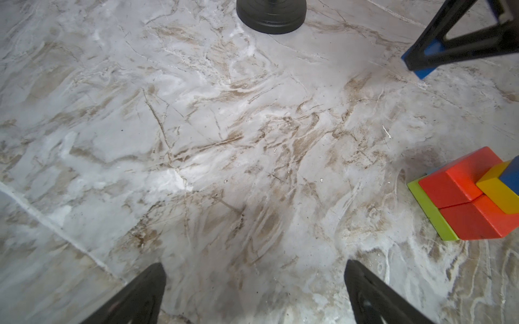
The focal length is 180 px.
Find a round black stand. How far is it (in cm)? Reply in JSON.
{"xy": [269, 16], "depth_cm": 27.6}
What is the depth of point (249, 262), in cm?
16.7
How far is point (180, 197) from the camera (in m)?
0.184
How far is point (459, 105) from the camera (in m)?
0.253
